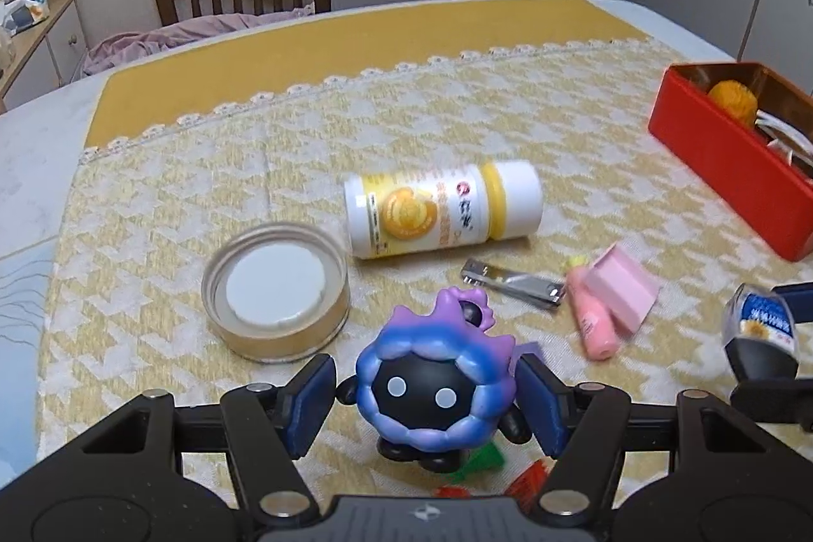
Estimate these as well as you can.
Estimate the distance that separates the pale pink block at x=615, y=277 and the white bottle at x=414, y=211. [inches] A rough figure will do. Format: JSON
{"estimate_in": 5}
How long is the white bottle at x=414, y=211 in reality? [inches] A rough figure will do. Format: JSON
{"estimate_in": 4}
